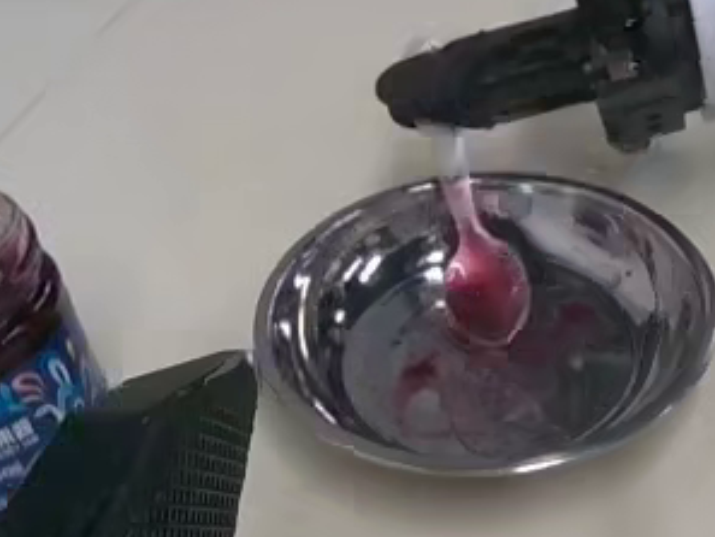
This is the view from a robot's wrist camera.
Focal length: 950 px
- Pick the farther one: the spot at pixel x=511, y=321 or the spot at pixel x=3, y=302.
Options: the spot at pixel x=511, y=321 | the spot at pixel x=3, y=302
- the spot at pixel x=511, y=321
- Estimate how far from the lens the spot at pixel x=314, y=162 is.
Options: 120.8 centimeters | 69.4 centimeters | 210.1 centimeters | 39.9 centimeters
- 39.9 centimeters
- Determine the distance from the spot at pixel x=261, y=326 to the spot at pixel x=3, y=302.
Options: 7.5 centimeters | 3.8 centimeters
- 7.5 centimeters
